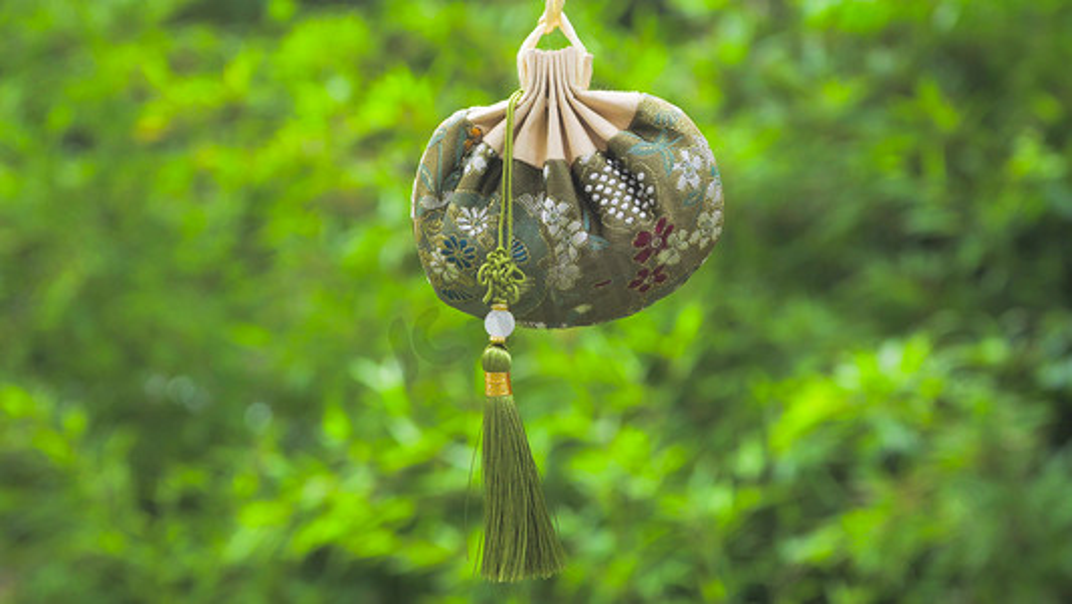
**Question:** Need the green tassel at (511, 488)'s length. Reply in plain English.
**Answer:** Around 8.0cm long.

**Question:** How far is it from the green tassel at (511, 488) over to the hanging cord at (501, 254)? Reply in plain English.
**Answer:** About 8.1cm, straight-line.

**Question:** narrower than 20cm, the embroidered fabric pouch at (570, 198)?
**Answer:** Yes

